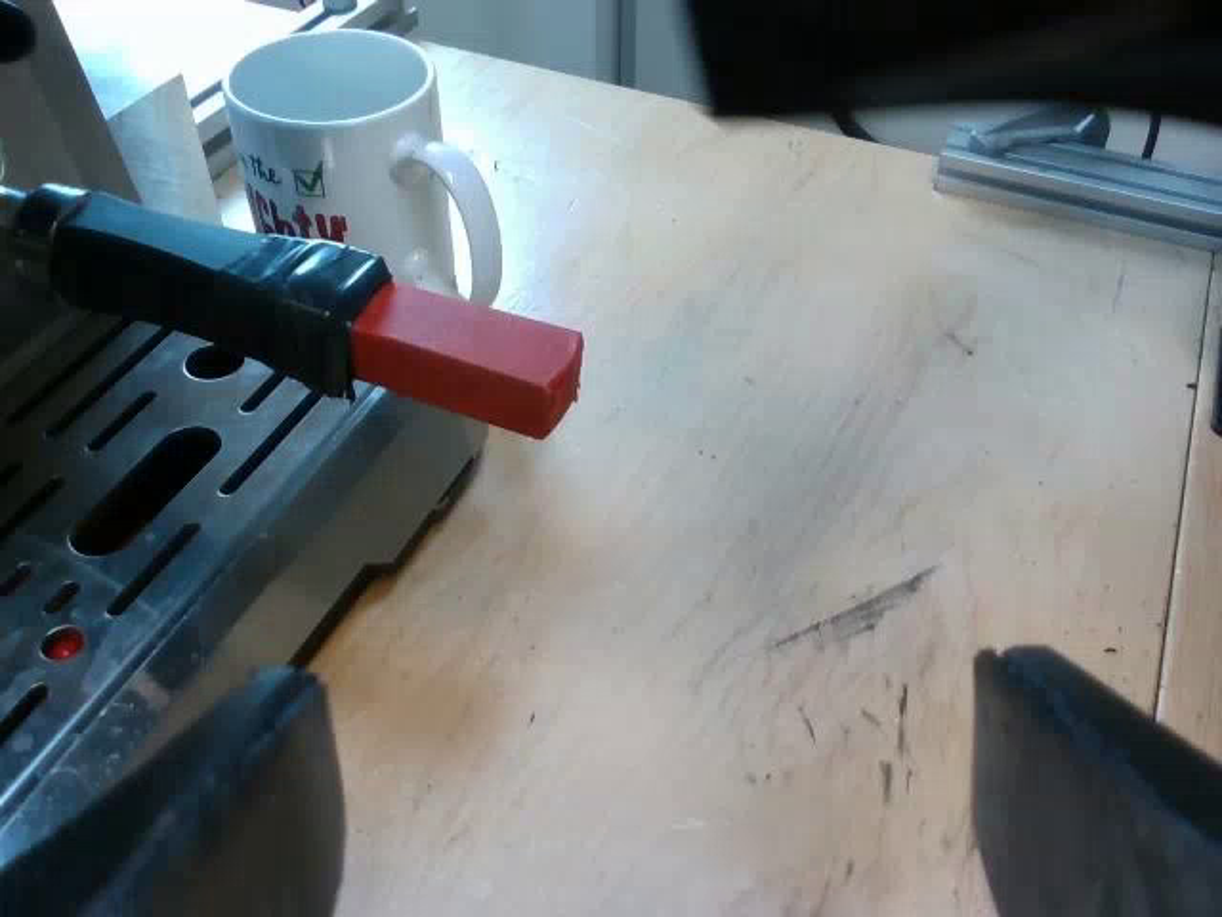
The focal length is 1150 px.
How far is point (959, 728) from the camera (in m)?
0.358
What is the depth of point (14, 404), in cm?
36.7
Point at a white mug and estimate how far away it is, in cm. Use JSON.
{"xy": [344, 163], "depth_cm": 43.4}
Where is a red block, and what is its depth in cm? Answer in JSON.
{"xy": [468, 363], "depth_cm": 23.8}
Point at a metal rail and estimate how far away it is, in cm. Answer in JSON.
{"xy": [1079, 172], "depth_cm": 56.2}
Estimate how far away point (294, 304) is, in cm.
23.9
